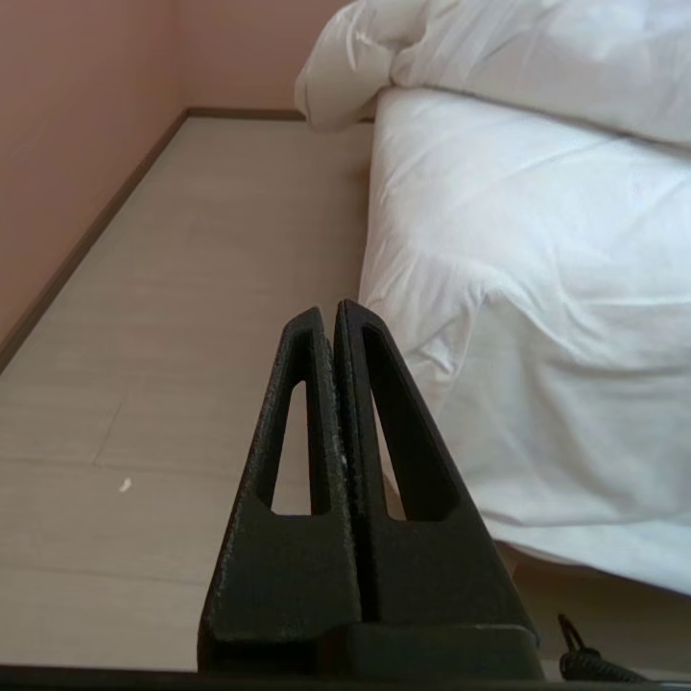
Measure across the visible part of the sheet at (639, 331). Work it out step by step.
True size ~ 38.0 cm
Opposite edges: (582, 564), (684, 154)
Apparent size = sqrt((684 - 582)**2 + (564 - 154)**2) = 422 px
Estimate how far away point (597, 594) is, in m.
0.782
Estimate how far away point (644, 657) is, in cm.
71.7
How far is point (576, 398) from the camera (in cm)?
48.1
